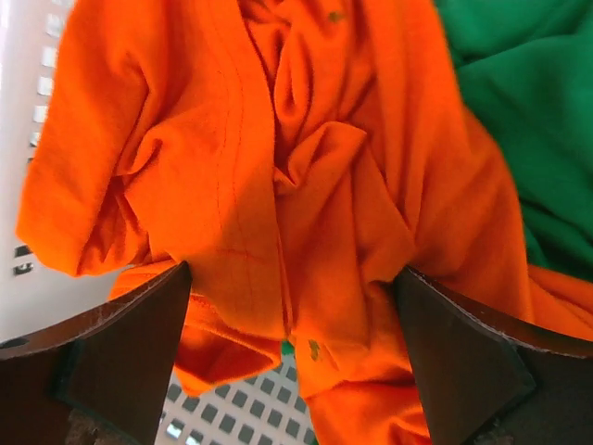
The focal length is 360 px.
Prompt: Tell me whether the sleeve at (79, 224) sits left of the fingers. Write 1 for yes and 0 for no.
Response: 1

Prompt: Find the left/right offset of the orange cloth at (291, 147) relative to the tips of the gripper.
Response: 0.1 cm to the right or so.

